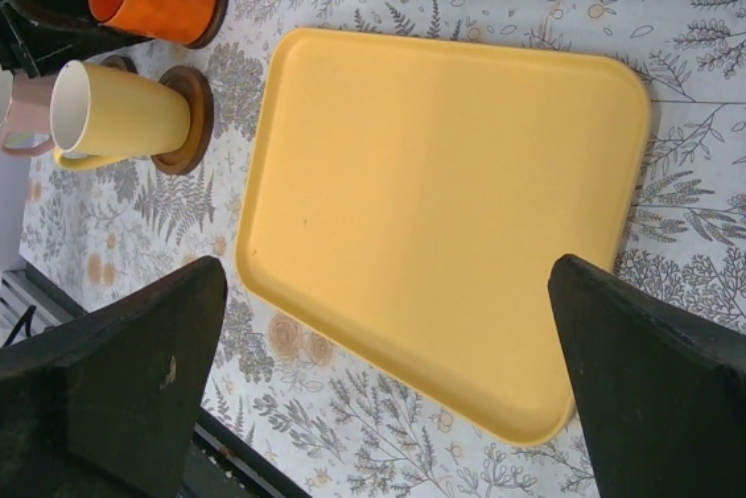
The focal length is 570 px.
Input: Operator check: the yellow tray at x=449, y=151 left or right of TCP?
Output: right
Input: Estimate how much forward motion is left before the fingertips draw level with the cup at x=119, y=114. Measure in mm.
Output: 289 mm
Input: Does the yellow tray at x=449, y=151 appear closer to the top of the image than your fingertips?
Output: yes
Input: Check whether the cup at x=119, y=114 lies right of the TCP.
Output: no
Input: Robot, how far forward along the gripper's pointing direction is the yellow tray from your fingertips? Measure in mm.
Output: 179 mm
